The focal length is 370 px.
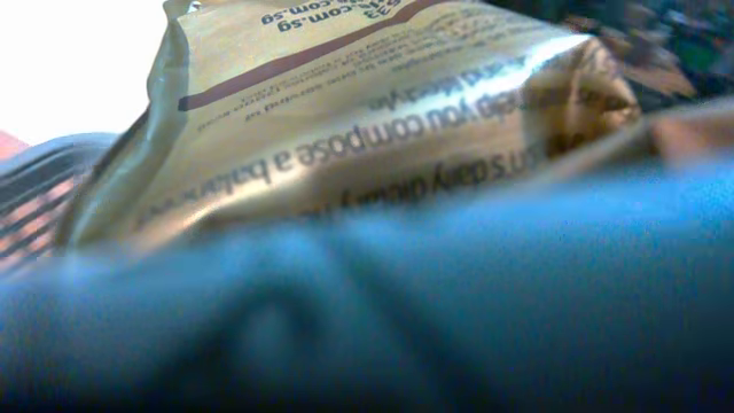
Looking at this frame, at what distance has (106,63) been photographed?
668 millimetres

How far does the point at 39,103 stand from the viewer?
69.0 centimetres
